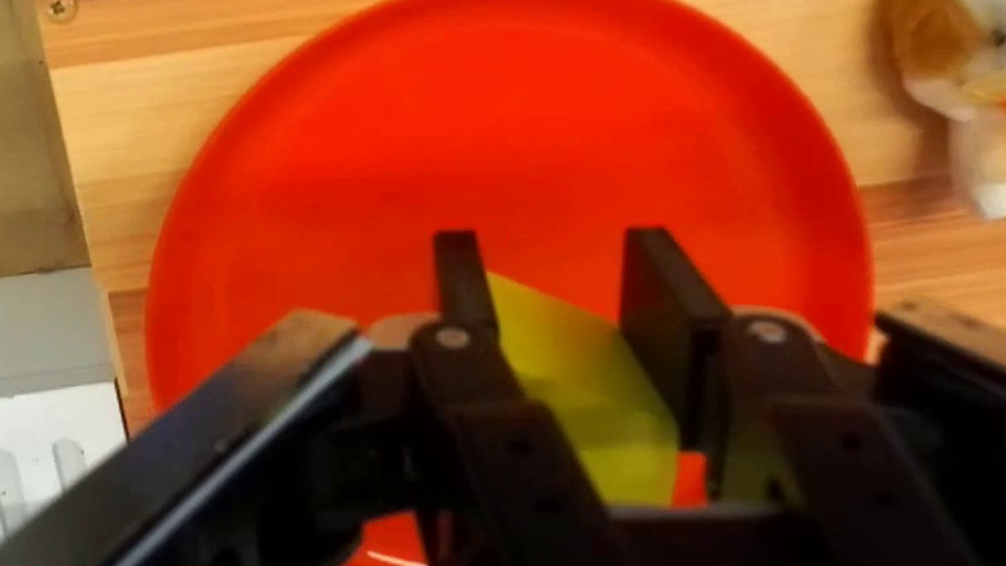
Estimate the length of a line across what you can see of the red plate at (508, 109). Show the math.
Actual size ~ 17.2 cm
Edges: (195, 158), (873, 290)
Size in pixels = sqrt((873 - 195)**2 + (290 - 158)**2) = 691 px
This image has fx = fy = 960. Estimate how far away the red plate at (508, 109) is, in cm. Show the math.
Depth = focal length * actual size / size in pixels = 960 * 17.2 / 691 = 23.9 cm
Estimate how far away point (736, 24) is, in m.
0.244
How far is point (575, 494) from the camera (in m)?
0.087
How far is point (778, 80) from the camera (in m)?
0.228
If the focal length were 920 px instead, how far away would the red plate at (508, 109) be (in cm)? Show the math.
Depth = focal length * actual size / size in pixels = 920 * 17.2 / 691 = 22.9 cm
